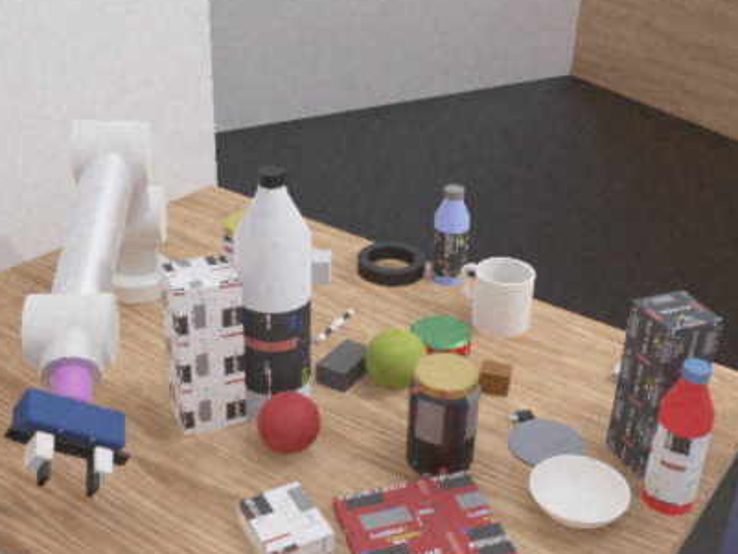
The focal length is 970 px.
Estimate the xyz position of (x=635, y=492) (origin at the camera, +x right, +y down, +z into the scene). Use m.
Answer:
(0.305, 0.247, 1.086)

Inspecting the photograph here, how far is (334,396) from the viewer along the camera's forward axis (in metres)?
1.236

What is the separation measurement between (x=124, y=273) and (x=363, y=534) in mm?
610

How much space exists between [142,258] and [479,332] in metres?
0.496

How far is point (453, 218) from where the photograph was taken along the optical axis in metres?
1.450

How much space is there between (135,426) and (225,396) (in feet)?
0.387

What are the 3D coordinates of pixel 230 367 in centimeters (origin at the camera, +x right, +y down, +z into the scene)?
(-15.9, 10.5, 113.4)

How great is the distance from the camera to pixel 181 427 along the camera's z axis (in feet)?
3.833

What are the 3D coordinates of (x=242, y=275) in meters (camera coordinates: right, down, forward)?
(-0.143, -0.002, 1.104)

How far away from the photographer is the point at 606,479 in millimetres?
1074

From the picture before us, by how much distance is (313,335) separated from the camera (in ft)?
4.471

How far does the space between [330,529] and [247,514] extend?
8.8cm

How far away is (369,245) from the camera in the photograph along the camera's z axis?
156.4 centimetres

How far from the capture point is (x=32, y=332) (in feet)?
3.490

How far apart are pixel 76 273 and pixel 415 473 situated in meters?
0.446

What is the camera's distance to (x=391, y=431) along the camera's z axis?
1175 mm

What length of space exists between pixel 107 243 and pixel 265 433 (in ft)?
0.956

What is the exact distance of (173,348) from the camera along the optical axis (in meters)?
1.124
